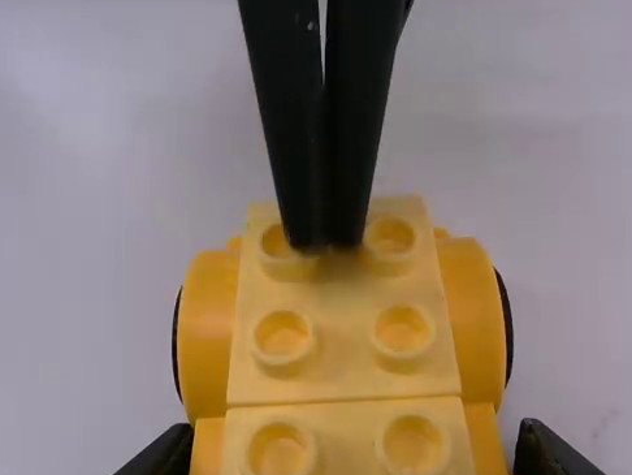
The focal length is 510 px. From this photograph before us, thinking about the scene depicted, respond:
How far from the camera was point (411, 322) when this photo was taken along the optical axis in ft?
0.233

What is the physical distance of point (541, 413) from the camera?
4.08 inches

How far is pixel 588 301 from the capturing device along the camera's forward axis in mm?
119

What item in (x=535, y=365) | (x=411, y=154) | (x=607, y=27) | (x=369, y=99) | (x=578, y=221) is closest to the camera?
(x=369, y=99)

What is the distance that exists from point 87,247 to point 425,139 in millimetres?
104

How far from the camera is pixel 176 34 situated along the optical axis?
0.687 feet

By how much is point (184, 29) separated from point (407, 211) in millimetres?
165

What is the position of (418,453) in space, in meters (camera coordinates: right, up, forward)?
(0.012, -0.026, 0.060)

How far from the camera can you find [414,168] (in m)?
0.152

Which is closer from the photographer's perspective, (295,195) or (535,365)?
(295,195)

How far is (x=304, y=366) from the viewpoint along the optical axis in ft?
0.219

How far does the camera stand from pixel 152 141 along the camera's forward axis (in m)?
0.169

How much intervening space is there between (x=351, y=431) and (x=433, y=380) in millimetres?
13

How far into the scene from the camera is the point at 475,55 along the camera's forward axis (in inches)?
7.38

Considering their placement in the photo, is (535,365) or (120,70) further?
(120,70)

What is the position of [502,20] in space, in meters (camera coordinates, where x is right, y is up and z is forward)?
(0.074, 0.086, 0.202)

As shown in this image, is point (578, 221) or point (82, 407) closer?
point (82, 407)

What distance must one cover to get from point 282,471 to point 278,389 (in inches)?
0.40

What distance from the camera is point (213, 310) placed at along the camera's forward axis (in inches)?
3.36

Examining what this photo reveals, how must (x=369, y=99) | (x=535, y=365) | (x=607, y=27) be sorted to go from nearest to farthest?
1. (x=369, y=99)
2. (x=535, y=365)
3. (x=607, y=27)

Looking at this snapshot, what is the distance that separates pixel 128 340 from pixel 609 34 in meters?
0.200

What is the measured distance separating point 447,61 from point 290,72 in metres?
0.144

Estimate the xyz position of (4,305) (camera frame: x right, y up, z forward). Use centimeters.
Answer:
(-7.8, -1.7, 13.3)
